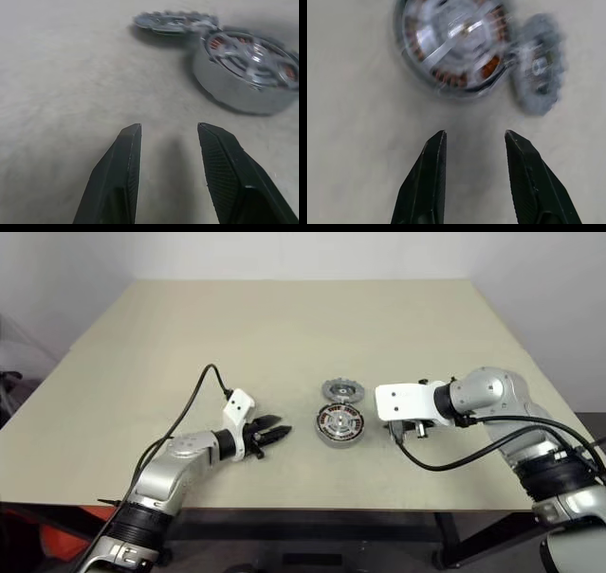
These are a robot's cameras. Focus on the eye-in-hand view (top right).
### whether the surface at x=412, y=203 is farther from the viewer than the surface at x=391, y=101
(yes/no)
No.

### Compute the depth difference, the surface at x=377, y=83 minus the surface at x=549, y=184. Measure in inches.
2.0 inches.

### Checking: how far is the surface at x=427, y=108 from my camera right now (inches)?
5.2 inches.

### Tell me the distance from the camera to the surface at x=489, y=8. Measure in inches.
5.7 inches.

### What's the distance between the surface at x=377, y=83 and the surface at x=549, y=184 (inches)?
3.9 inches.

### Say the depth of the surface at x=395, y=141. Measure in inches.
4.9 inches.

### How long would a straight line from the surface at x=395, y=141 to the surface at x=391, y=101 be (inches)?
0.9 inches.

